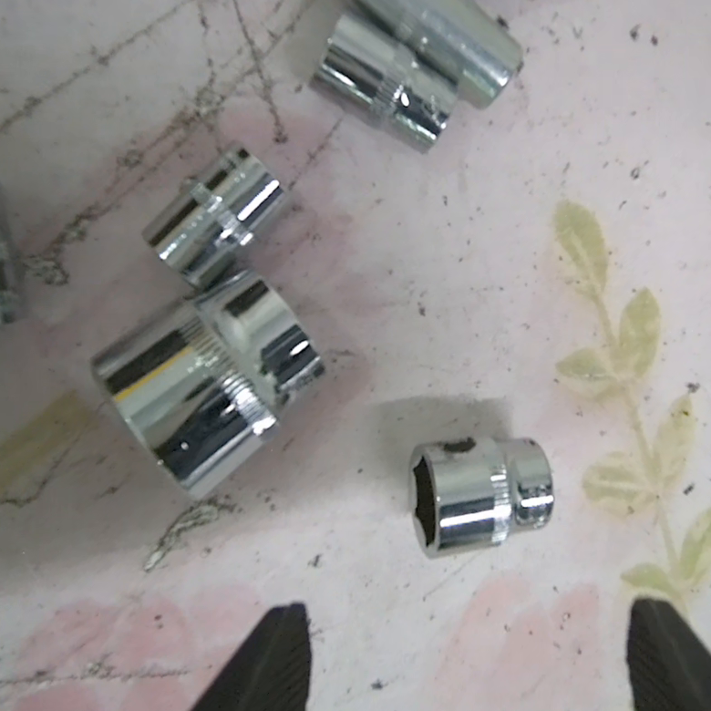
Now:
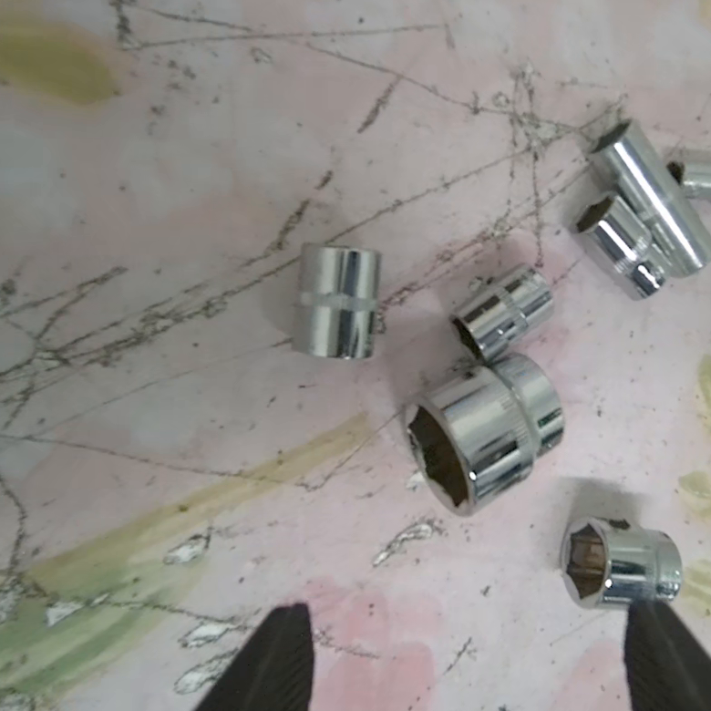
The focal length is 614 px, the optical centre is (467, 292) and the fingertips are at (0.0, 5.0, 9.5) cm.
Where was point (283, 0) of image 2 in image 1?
out of view
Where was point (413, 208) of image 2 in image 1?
[59, 103]
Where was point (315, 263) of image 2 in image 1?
out of view
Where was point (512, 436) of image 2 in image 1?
[219, 392]
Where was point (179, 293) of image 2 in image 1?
out of view
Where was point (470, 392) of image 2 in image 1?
[152, 345]
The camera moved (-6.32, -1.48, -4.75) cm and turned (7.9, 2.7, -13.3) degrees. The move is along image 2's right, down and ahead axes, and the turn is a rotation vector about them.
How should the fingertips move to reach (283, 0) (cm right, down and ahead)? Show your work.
In image 1: out of view, so can't triangulate
Depth ≈ 15.5 cm
Right of the camera ≈ -4.7 cm
Down from the camera ≈ -6.9 cm
From the fingertips = (right, down, depth) - fingertips = (-4.7, -6.9, 15.5) - (0.0, 5.0, 9.5) = (-4.7, -11.9, 6.0) cm
Between the fingers? no
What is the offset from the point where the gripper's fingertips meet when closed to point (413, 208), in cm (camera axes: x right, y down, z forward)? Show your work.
In image 1: (59, 103)
Lens distortion: small
Corrected for the turn = (59, 103) rotated by (-7.9, -2.7, 13.3) degrees = (80, 98)
Shift in x = 80 - 413 = -333 px
Pixels from centre = 80 - 467 = -387 px
Depth = (focal length * move right - pixels from centre * move ahead) / shift = (614 * (-6.32) - (-387) * (-4.75)) / (-333) = (-3880.48 - 1838.25) / (-333) = -5718.73 / (-333) = 17.2 cm
Right of the camera ≈ -1.5 cm
Down from the camera ≈ -2.2 cm
From the fingertips = (right, down, depth) - fingertips = (-1.5, -2.2, 17.2) - (0.0, 5.0, 9.5) = (-1.5, -7.2, 7.7) cm
Between the fingers? no
